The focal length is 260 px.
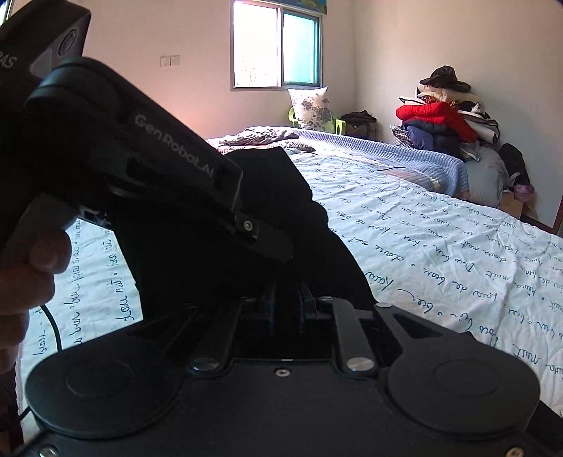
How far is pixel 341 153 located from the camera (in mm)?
1305

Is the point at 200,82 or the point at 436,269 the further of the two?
the point at 200,82

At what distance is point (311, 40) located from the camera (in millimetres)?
2433

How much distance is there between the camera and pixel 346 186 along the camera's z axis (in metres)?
0.668

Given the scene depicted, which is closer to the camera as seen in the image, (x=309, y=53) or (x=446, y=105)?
(x=446, y=105)

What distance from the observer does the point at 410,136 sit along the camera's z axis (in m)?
1.810

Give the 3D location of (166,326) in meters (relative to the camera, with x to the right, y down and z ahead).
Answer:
(-0.038, 0.032, 0.075)

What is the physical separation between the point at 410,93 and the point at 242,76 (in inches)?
69.51

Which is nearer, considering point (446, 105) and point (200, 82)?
point (446, 105)

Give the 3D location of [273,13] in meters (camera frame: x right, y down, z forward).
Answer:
(-0.102, -2.222, 2.038)

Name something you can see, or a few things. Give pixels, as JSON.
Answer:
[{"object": "window", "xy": [278, 46]}, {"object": "pants", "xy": [282, 197]}]

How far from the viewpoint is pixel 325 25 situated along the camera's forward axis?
2.391 m

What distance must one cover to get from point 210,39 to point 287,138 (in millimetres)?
1373

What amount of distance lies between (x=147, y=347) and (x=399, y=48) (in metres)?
3.237

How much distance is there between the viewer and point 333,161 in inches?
35.61

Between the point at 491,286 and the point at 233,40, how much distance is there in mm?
2593

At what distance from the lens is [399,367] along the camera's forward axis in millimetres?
52

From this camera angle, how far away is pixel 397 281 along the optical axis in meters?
0.313
